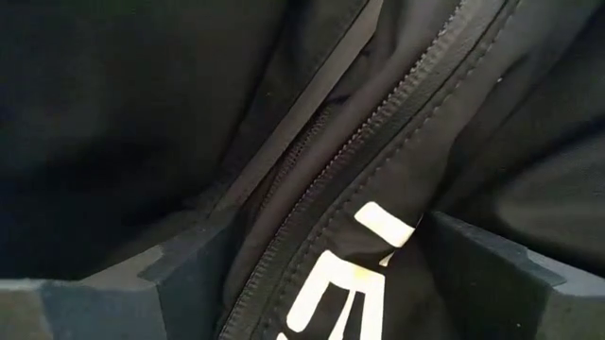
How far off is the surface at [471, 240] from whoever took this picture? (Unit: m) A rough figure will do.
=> Maybe 0.08 m.
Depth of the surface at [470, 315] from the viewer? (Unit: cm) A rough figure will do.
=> 8 cm.
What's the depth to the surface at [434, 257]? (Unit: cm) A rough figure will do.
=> Its depth is about 9 cm.
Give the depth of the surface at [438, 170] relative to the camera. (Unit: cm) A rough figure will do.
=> It's roughly 9 cm from the lens.
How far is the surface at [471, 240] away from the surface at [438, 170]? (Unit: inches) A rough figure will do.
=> Just about 1 in.
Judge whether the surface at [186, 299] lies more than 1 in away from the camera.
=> Yes
